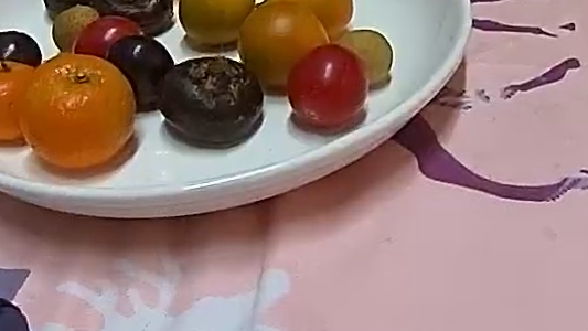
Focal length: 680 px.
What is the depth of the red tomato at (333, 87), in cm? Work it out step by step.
True span ≈ 3.1 cm
Endpoints: (287, 87), (366, 87)
Span in pixels = 366 - 287 = 79 px
Distance from the camera = focal length * true span / span in pixels = 680 * 3.1 / 79 = 26.7 cm
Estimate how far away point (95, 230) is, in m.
0.241
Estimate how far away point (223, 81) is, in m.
0.262
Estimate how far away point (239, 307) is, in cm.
21.0
